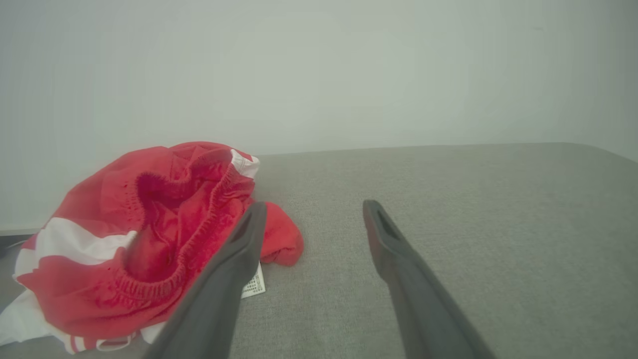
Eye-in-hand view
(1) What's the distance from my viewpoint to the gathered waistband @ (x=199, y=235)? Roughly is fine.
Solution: 216 millimeters
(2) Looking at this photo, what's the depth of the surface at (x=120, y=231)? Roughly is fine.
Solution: 206 millimeters
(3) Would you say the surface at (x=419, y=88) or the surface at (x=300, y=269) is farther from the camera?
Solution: the surface at (x=419, y=88)
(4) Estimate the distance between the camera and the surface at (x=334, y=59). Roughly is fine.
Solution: 585 millimeters
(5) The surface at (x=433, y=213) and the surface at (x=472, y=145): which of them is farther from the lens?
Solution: the surface at (x=472, y=145)
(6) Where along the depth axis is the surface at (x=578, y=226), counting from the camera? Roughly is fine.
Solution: 297 millimeters
